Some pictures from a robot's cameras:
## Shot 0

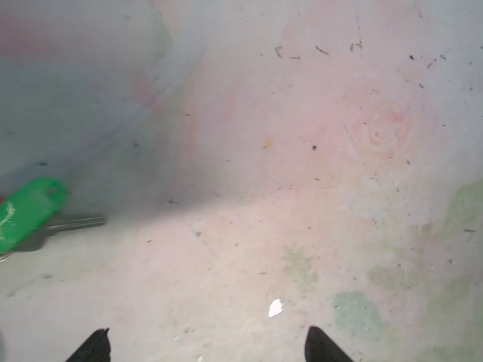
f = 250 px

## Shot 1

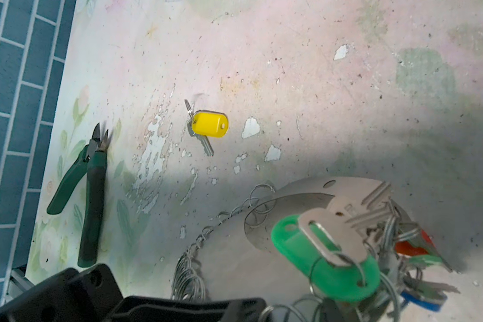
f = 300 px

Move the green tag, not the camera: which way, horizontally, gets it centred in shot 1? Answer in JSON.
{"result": "left"}
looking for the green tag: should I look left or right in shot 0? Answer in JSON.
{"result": "left"}
